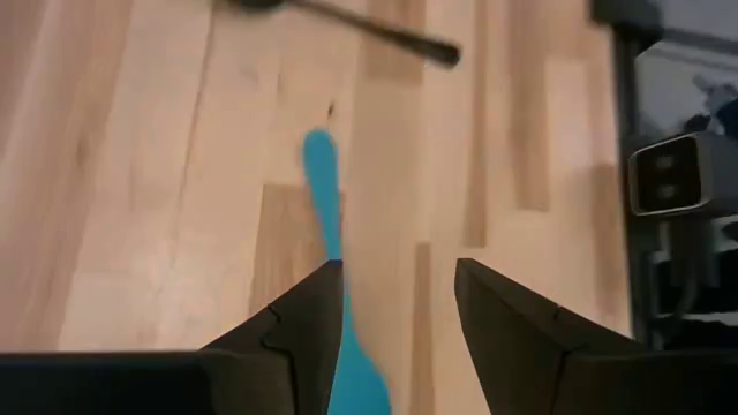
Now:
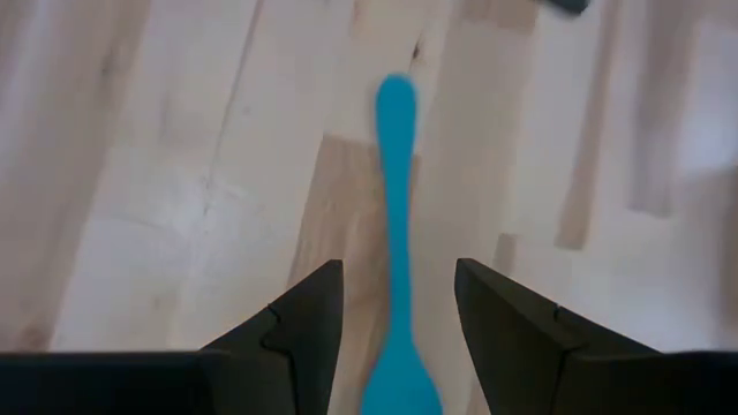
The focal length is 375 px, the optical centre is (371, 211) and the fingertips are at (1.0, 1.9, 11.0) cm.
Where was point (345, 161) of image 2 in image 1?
[284, 203]
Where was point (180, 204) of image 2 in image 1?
[151, 256]
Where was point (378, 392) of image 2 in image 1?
[337, 393]
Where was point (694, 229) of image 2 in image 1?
[571, 220]
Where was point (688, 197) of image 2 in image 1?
[563, 194]
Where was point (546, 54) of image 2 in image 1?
[433, 98]
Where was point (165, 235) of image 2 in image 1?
[140, 284]
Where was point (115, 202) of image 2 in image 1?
[97, 259]
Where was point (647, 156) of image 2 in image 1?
[525, 165]
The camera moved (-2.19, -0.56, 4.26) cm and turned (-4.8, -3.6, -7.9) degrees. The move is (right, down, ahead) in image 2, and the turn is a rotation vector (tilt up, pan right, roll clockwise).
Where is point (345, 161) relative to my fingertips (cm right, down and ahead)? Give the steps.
Same point in image 1: (284, 203)
Lens distortion: small
Corrected for the turn = (284, 203) rotated by (4.8, 3.6, 7.9) degrees = (312, 162)
Parallax in x = 312 - 345 = -33 px
Pixels from centre = 312 - 371 = -59 px
Depth = (focal length * move right - pixels from centre * move ahead) / parallax = (375 * (-2.19) - (-59) * 4.26) / (-33) = (-821.25 - (-251.34)) / (-33) = -569.91 / (-33) = 17.3 cm
Right of the camera = (x - centre x) * depth / focal length = (345 - 371) * 17.3 / 375 = -1.2 cm
Down from the camera = (y - centre y) * depth / focal length = (161 - 211) * 17.3 / 375 = -2.3 cm
Offset = (right, down, depth) - fingertips = (-1.2, -2.3, 17.3) - (1.0, 1.9, 11.0) = (-2.2, -4.2, 6.3) cm
Between the fingers? no
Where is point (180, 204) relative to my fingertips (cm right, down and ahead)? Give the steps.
Same point in image 1: (151, 256)
Lens distortion: small
Corrected for the turn = (151, 256) rotated by (4.8, 3.6, 7.9) degrees = (180, 196)
Parallax in y = 196 - 204 = -8 px, too small to triangulate
Depth ≈ 16.0 cm
Right of the camera = (x - centre x) * depth / focal length = (180 - 371) * 16.0 / 375 = -8.1 cm
Down from the camera = (y - centre y) * depth / focal length = (204 - 211) * 16.0 / 375 = -0.3 cm
Offset = (right, down, depth) - fingertips = (-8.1, -0.3, 16.0) - (1.0, 1.9, 11.0) = (-9.1, -2.2, 5.0) cm
Between the fingers? no
